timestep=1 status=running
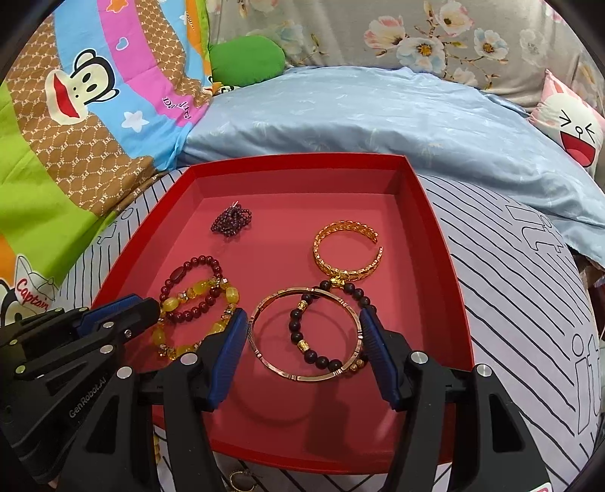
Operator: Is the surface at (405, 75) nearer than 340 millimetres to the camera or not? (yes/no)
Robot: No.
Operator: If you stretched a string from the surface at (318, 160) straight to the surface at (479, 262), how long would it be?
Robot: 182 millimetres.
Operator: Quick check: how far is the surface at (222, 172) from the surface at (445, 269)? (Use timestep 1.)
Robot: 236 millimetres.
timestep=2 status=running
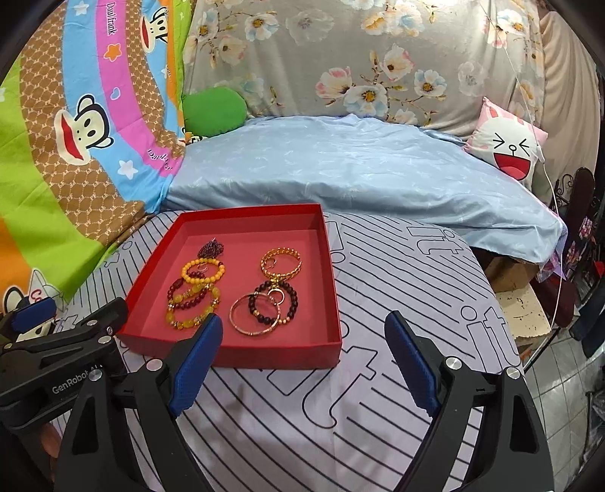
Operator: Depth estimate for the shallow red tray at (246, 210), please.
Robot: 362 millimetres.
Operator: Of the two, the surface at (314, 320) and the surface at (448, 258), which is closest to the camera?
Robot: The surface at (314, 320).
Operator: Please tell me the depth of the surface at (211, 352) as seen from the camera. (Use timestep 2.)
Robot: 96 millimetres.
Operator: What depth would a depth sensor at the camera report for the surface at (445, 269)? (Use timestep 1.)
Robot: 121 millimetres.
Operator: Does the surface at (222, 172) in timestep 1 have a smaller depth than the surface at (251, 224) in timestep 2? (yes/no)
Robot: Yes.
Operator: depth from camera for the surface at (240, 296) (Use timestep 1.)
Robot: 174 millimetres.
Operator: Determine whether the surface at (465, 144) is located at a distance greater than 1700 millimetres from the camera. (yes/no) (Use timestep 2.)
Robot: No.
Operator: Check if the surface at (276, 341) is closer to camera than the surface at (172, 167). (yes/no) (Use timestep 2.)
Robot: Yes.
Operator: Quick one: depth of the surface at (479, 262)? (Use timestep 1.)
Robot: 167 millimetres.
